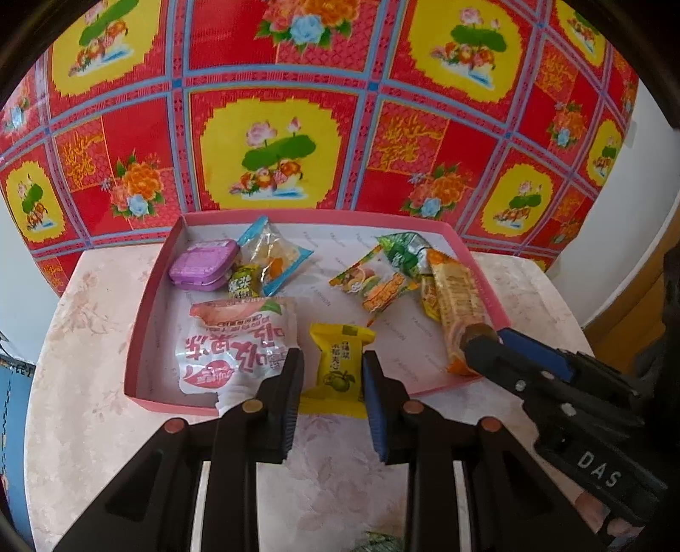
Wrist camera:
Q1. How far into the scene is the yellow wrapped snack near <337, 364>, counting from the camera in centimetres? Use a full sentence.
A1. The camera is separated from the yellow wrapped snack near <337, 364> by 10.9 centimetres.

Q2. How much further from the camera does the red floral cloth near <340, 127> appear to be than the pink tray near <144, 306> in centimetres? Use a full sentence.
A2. Seen from the camera, the red floral cloth near <340, 127> lies further off than the pink tray near <144, 306> by about 3.2 centimetres.

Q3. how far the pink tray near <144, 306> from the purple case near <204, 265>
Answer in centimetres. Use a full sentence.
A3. A string stretched from the pink tray near <144, 306> to the purple case near <204, 265> would measure 5.4 centimetres.

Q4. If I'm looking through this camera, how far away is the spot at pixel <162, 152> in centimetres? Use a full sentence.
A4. The distance between the lens and the spot at pixel <162, 152> is 16.0 centimetres.

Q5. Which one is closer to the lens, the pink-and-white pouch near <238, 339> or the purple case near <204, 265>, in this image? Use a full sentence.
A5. Of the pink-and-white pouch near <238, 339> and the purple case near <204, 265>, nearest the camera position is the pink-and-white pouch.

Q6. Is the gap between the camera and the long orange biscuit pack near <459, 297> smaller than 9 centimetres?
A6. Nope

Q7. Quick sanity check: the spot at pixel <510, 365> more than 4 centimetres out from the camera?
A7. Yep

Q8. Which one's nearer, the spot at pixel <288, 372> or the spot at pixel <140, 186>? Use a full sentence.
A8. Looking at the spot at pixel <288, 372> and the spot at pixel <140, 186>, the camera sits closer to the spot at pixel <288, 372>.

